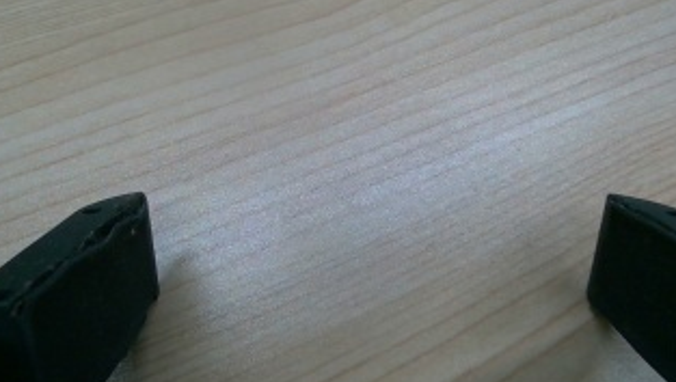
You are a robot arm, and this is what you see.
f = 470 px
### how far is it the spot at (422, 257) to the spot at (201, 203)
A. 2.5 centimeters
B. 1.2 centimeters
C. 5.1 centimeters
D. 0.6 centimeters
C

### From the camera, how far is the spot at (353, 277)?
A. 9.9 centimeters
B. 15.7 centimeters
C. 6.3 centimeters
A

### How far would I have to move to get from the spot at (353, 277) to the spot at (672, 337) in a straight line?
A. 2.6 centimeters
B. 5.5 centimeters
B

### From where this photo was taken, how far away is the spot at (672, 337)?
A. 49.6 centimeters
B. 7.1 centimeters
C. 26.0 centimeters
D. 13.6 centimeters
B

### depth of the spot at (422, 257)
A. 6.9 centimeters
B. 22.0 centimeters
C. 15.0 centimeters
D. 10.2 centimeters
D

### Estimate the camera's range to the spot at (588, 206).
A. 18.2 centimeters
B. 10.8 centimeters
B

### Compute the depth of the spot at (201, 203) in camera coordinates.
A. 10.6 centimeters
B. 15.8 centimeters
A

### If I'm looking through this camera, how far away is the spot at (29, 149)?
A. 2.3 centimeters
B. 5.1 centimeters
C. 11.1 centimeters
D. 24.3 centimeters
C

